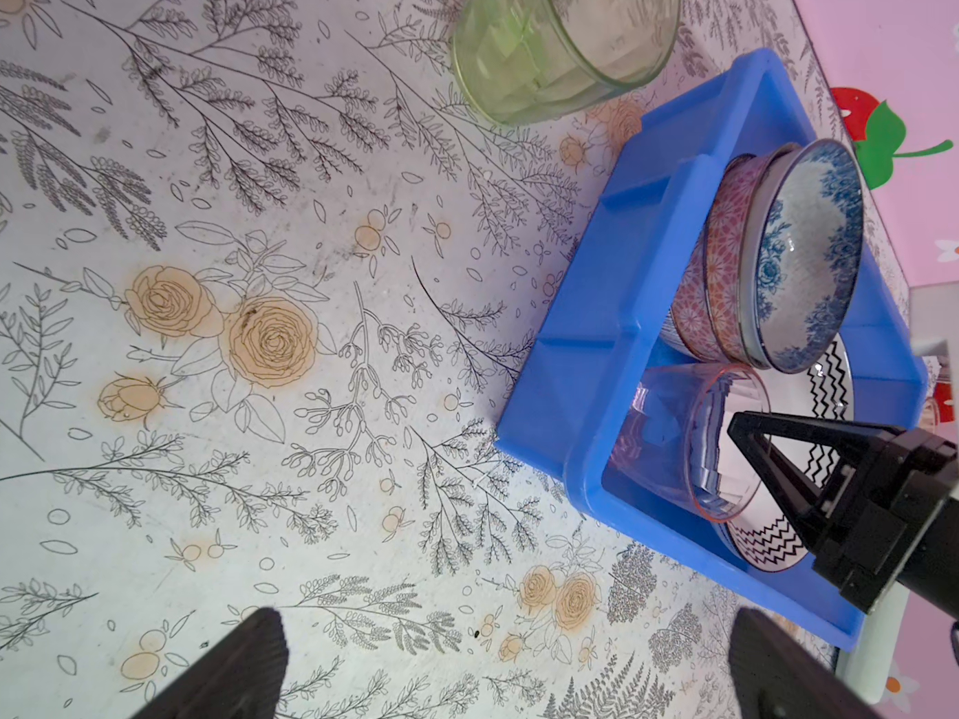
The horizontal and vertical correction to target the blue-floral bowl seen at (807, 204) is 7 inches to the right and 2 inches up.
Counting only the direction the gripper points, the blue-floral bowl is ahead of the jaw tips by 9 inches.
